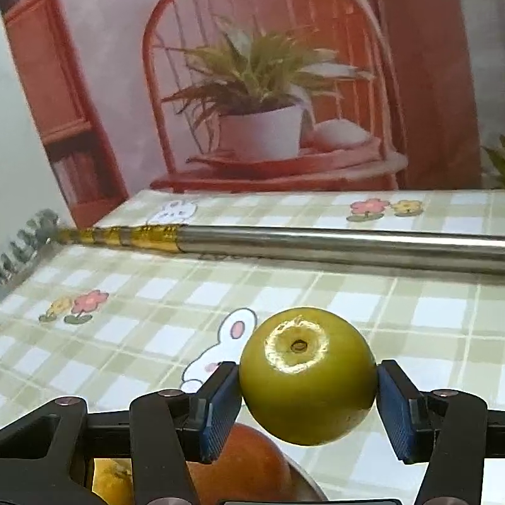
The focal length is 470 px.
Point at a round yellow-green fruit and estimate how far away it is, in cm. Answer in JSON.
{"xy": [307, 375], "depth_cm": 12.5}
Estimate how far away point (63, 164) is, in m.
0.902
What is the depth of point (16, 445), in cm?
7.1
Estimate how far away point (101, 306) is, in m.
0.432
